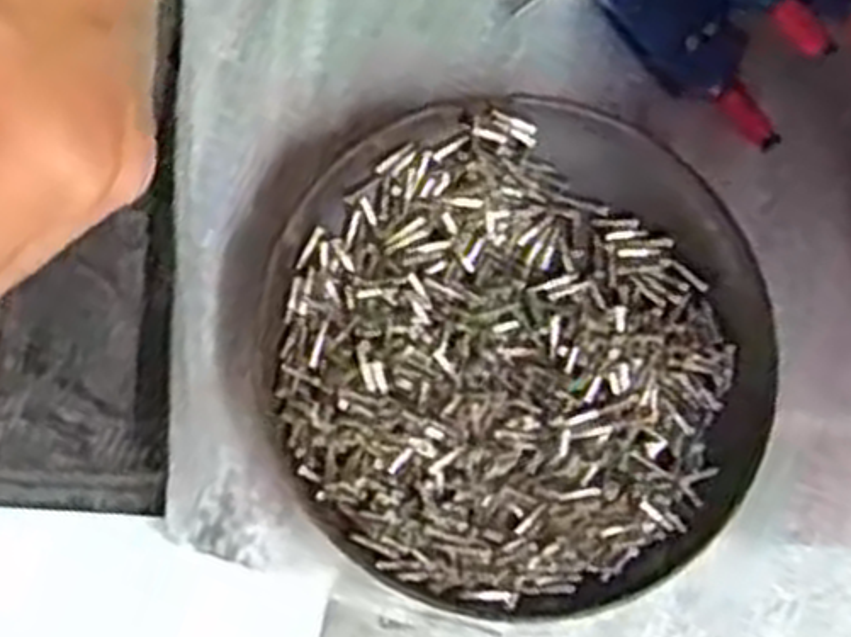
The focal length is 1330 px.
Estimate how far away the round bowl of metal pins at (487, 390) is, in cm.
30.9
